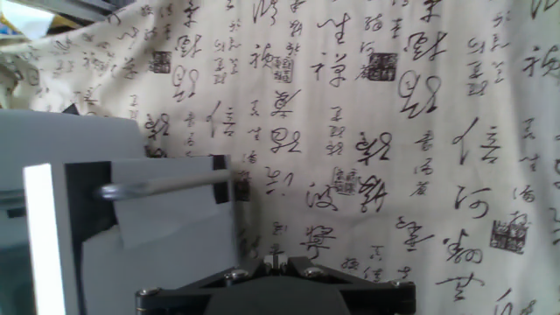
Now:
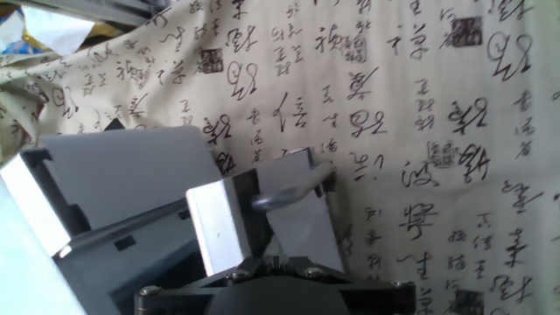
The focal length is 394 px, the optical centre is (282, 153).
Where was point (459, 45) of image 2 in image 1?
[373, 79]
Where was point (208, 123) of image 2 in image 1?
[150, 119]
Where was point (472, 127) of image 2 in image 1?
[375, 159]
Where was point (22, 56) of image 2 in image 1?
[1, 35]
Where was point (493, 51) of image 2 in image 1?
[404, 88]
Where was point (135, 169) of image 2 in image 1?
[39, 147]
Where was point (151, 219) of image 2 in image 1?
hidden
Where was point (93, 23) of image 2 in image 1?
[52, 14]
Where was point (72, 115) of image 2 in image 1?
[43, 95]
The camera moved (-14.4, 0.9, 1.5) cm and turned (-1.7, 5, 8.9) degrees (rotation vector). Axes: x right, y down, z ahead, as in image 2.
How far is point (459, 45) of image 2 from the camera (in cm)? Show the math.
Same point in image 1: (373, 79)
Lens distortion: small
With the camera's turn undone = (373, 79) rotated by (1.7, -5, -8.9) degrees = (325, 58)
Shift in x = 325 - 459 = -134 px
Pixels from centre = 325 - 282 = 43 px
Depth = (focal length * move right - pixels from centre * move ahead) / shift = (394 * (-14.4) - 43 * 1.5) / (-134) = (-5673.6 - 64.5) / (-134) = -5738.1 / (-134) = 42.8 cm
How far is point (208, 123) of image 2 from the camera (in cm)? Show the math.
Same point in image 1: (150, 119)
Lens distortion: small
With the camera's turn undone = (150, 119) rotated by (1.7, -5, -8.9) degrees = (105, 130)
Shift in x = 105 - 208 = -103 px
Pixels from centre = 105 - 282 = -177 px
Depth = (focal length * move right - pixels from centre * move ahead) / shift = (394 * (-14.4) - (-177) * 1.5) / (-103) = (-5673.6 - (-265.5)) / (-103) = -5408.1 / (-103) = 52.5 cm
